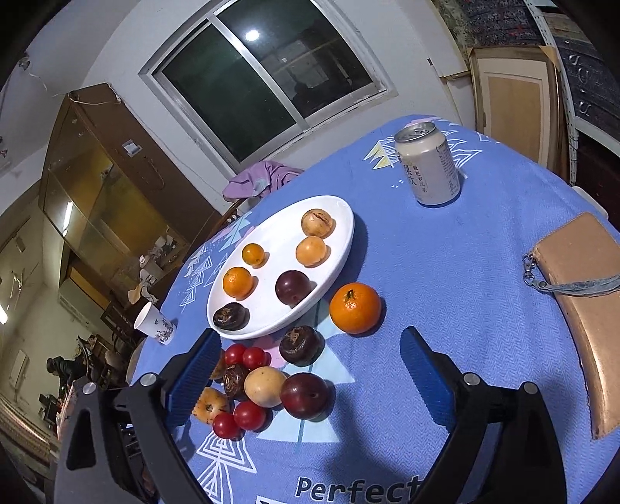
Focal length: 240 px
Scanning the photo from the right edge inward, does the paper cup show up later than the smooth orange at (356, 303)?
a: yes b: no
a
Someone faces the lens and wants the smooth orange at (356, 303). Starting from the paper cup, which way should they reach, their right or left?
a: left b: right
a
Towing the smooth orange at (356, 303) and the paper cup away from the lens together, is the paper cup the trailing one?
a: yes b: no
b
